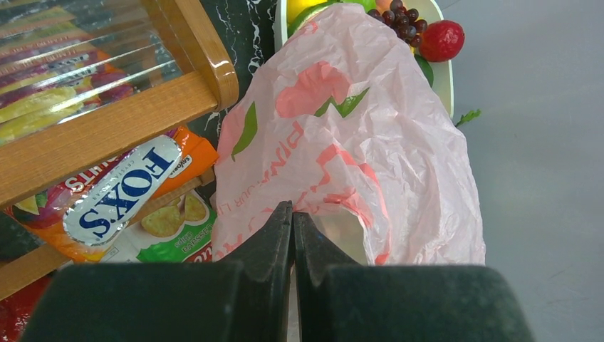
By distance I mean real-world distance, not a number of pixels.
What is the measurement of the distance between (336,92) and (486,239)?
0.593 m

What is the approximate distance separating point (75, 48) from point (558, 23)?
2.227ft

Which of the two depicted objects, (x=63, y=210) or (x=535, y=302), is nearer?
(x=63, y=210)

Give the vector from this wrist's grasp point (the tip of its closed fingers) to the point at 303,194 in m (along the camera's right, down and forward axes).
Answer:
(0.006, -0.007, 0.013)

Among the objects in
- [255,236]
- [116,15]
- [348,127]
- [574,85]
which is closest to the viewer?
[255,236]

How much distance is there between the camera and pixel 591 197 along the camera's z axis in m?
0.484

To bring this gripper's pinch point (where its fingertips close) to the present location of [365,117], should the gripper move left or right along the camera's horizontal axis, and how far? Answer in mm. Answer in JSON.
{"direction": "right", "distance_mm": 43}

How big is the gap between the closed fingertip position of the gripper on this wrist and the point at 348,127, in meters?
0.063

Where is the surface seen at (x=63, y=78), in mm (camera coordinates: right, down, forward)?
(-159, -65, 207)

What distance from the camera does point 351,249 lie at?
146 millimetres

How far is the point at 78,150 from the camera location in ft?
0.406

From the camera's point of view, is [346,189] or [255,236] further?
[346,189]

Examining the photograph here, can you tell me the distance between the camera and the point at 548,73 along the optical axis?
1.707ft

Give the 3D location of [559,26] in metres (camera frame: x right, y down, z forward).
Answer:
(0.437, -0.245, 0.505)

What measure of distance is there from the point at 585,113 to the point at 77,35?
0.671m

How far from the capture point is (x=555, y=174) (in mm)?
521

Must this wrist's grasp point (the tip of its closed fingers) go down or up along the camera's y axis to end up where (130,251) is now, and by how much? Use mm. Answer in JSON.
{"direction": "down", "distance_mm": 56}

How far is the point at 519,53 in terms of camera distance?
55.6 centimetres

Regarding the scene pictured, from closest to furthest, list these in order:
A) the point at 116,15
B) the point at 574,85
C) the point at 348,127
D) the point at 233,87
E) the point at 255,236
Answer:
1. the point at 255,236
2. the point at 233,87
3. the point at 348,127
4. the point at 116,15
5. the point at 574,85

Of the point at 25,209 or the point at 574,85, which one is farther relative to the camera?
the point at 574,85

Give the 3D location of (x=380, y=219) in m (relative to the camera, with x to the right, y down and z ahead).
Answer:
(0.042, 0.023, 0.154)

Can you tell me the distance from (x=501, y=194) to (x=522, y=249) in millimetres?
108

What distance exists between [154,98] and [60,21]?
14.2 centimetres

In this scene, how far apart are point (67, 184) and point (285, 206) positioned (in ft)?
0.542

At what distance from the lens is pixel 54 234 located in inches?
8.26

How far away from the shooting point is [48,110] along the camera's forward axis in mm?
200

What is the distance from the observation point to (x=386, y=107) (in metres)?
0.191
